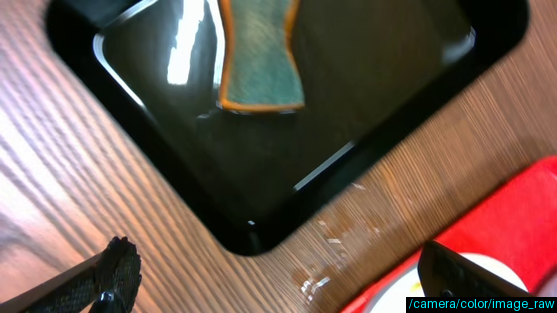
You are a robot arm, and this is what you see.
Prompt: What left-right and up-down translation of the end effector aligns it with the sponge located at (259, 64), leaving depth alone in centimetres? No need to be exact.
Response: left by 1; up by 5

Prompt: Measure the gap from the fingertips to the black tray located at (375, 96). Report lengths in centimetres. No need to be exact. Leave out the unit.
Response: 17

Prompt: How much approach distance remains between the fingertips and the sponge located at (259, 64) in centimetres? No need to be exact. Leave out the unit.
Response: 11

